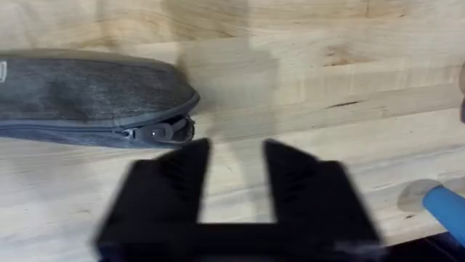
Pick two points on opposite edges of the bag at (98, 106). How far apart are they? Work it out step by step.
Actual size ~ 8.1 cm
Opposite edges: (98, 144), (100, 60)
Size in pixels = sqrt((100 - 98)**2 + (144 - 60)**2) = 84 px
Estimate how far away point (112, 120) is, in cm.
23.2
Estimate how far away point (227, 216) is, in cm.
42.3
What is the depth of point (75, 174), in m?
0.334
